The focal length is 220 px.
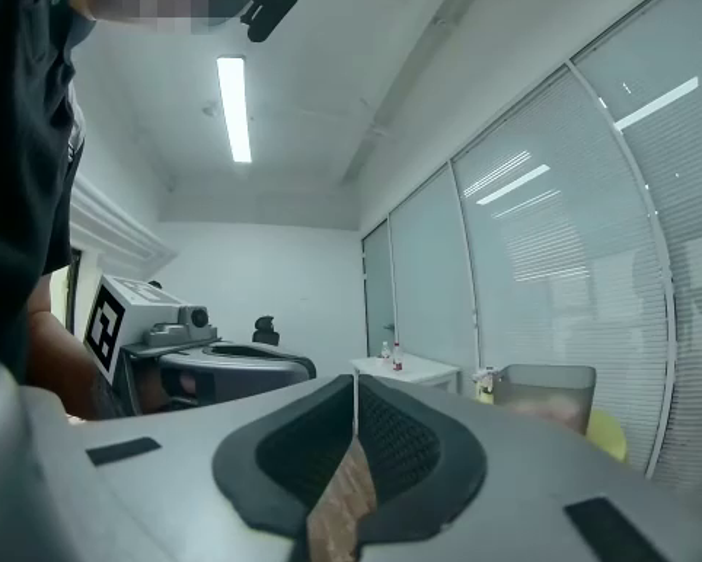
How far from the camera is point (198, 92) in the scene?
1569 millimetres

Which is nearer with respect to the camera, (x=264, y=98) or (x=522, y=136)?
(x=522, y=136)

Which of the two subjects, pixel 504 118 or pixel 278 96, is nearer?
pixel 504 118

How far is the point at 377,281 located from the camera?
289.0 centimetres

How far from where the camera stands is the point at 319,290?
313.4 centimetres

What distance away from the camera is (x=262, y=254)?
2970 millimetres

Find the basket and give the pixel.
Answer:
(549, 393)

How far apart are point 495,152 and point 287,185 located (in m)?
2.941

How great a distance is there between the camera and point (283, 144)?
264.4 centimetres

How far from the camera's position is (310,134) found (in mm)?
2536

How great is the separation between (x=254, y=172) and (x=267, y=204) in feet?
2.016

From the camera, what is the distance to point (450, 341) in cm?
161.1

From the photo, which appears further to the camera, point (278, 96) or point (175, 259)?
point (175, 259)

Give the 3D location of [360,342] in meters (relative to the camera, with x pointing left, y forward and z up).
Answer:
(-0.137, 3.193, -0.910)

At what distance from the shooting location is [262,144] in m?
2.570

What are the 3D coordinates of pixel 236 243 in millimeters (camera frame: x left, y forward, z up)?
(1609, 2880, 507)

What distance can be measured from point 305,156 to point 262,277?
1.861 m

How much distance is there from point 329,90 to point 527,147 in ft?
6.812
